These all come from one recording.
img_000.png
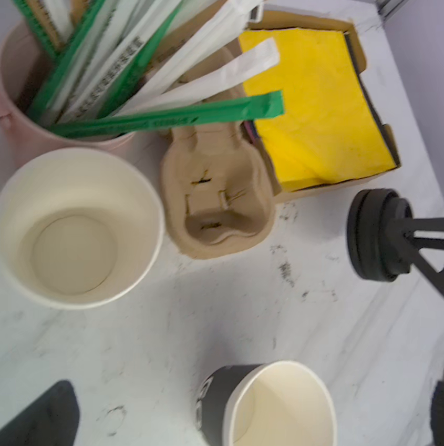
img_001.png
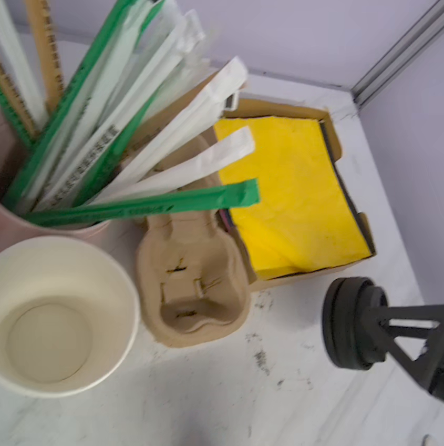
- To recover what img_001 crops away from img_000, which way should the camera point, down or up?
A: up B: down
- B
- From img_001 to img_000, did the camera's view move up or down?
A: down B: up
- A
